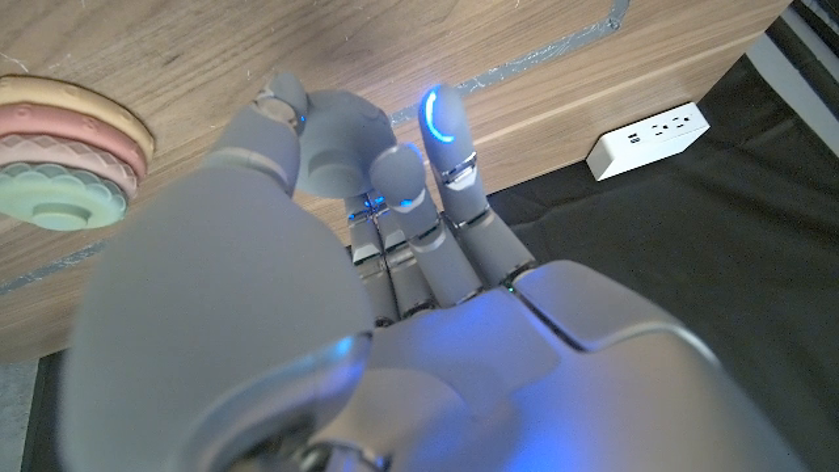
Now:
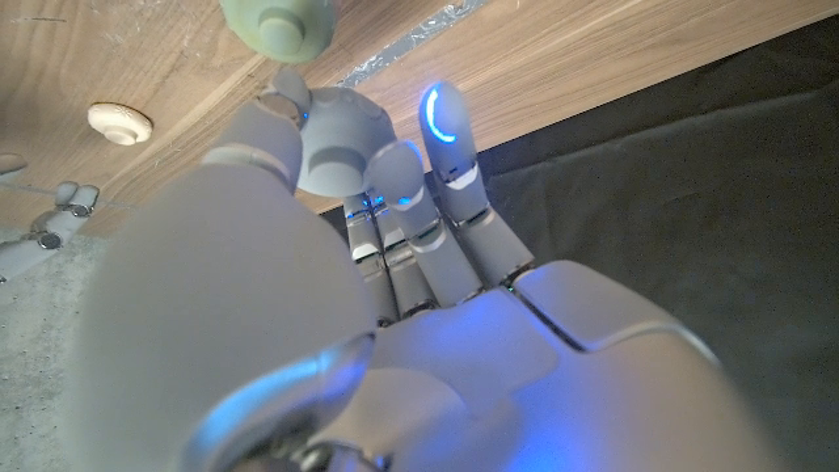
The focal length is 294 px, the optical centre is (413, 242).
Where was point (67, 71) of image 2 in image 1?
out of view
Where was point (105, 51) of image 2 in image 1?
out of view
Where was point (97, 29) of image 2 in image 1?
out of view
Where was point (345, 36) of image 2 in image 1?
[163, 184]
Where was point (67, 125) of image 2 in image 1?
out of view
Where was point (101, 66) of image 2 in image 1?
out of view
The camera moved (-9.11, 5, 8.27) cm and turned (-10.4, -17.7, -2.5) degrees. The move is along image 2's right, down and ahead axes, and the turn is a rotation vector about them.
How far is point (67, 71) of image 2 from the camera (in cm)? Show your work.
In image 1: out of view, so can't triangulate
Depth by eye ~ 26.9 cm
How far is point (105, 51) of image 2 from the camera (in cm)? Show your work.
In image 1: out of view, so can't triangulate
Depth by eye ~ 25.6 cm
